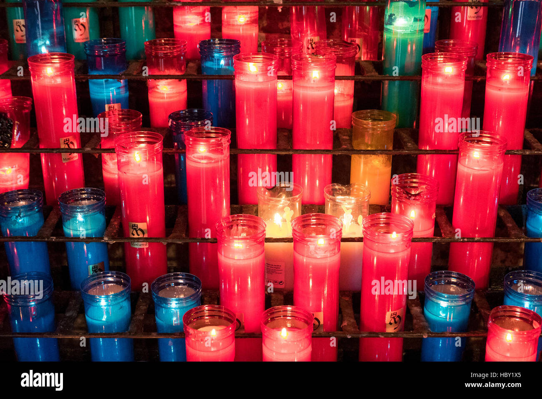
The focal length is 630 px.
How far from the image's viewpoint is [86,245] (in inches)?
84.0

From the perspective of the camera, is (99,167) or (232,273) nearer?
(232,273)

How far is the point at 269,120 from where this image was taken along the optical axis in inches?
77.9

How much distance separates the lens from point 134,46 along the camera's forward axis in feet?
7.39

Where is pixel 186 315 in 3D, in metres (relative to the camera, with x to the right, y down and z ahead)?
(-0.25, 0.34, 1.87)

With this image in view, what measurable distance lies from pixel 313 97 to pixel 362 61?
1.29ft

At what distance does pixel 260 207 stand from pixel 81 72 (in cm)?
77

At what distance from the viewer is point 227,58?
6.78 feet

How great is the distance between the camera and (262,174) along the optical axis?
6.87 feet

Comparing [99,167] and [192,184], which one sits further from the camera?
[99,167]

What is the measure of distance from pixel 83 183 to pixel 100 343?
0.55 metres

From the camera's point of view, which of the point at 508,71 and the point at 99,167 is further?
the point at 99,167

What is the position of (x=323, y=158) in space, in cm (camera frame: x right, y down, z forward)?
(17, -13, 207)

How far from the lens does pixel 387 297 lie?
1.95 metres

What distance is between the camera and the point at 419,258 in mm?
2125

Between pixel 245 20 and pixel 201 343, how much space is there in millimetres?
1094

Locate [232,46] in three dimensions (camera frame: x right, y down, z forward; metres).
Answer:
(-0.13, -0.50, 2.06)

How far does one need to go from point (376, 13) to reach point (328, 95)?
449 millimetres

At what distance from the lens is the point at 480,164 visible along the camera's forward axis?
75.6 inches

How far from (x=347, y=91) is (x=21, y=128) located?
1.11m
